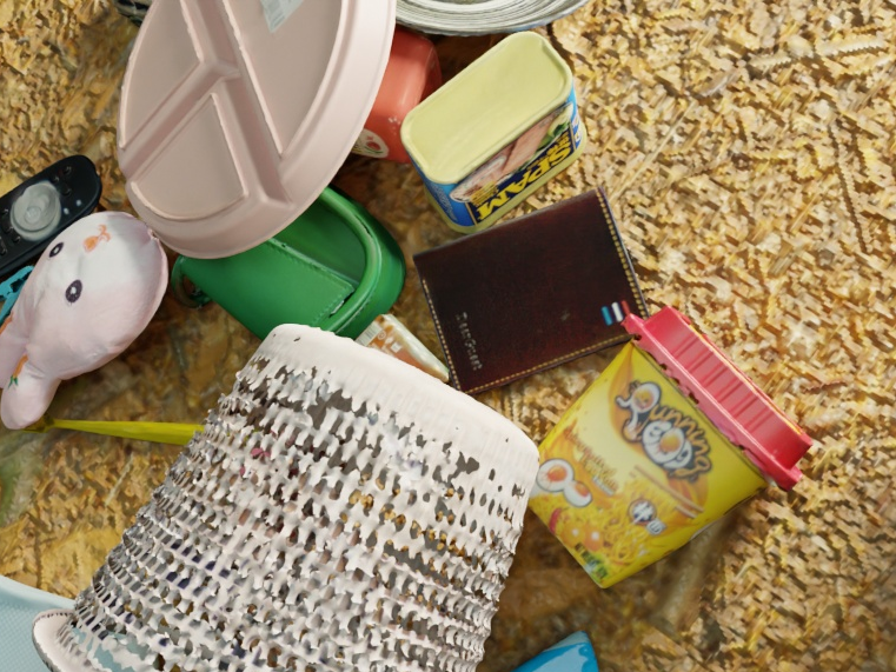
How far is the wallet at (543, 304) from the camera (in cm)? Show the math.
Opposite edges: (437, 329), (630, 259)
Physical span across the view: about 12.3 cm
Apparent span = sqrt((630 - 437)^2 + (329 - 259)^2) = 205 px
Focal length: about 1080 px
Depth = focal length * physical span / apparent span = 1080 * 12.3 / 205 = 64.8 cm
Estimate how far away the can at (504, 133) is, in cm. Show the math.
Opposite edges: (425, 188), (573, 74)
Physical span across the view: about 10.9 cm
Apparent span = sqrt((573 - 425)^2 + (188 - 74)^2) = 187 px
Depth = focal length * physical span / apparent span = 1080 * 10.9 / 187 = 63.0 cm
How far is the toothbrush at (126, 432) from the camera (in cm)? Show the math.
Opposite edges: (27, 427), (194, 433)
Physical span across the view: about 10.9 cm
Apparent span = sqrt((194 - 27)^2 + (433 - 427)^2) = 167 px
Depth = focal length * physical span / apparent span = 1080 * 10.9 / 167 = 70.5 cm
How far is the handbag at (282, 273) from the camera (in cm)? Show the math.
Opposite edges: (189, 306), (376, 219)
Physical span across the view: about 12.8 cm
Apparent span = sqrt((376 - 189)^2 + (306 - 219)^2) = 206 px
Depth = focal length * physical span / apparent span = 1080 * 12.8 / 206 = 67.1 cm
